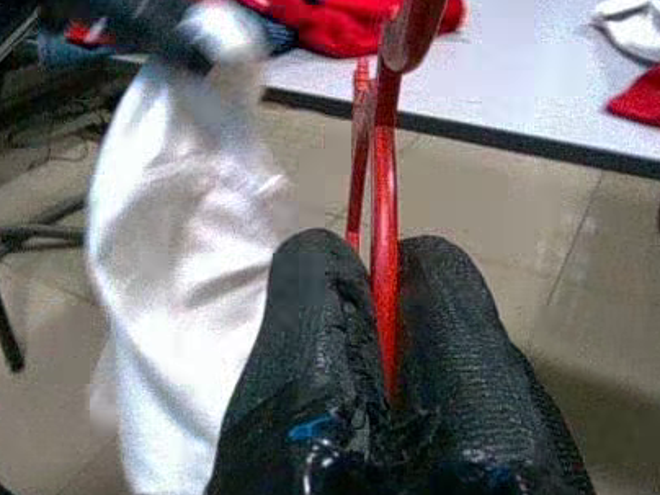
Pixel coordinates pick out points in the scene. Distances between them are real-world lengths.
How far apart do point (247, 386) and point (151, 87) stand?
20.5cm

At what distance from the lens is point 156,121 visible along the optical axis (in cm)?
24.8

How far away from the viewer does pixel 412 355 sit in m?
0.070

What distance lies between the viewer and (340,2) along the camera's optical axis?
2.108 feet

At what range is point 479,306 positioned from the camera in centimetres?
7.6

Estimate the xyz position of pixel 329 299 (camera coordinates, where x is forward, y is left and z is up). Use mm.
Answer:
(71, 0, -6)

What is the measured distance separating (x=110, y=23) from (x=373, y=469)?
230 millimetres

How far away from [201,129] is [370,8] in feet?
1.425

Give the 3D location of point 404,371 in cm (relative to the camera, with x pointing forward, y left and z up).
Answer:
(7.0, -0.8, -1.3)

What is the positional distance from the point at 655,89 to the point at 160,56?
16.57 inches

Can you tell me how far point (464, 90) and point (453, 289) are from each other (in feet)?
1.543

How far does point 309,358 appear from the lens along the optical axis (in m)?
0.064

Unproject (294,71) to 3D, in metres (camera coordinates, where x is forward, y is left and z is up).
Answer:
(0.567, 0.031, 0.151)

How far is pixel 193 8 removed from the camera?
24.4 cm

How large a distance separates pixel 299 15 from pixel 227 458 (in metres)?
0.595

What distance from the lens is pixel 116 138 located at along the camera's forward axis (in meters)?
0.248

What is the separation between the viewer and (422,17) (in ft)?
0.247

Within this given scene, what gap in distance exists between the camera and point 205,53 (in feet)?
0.782
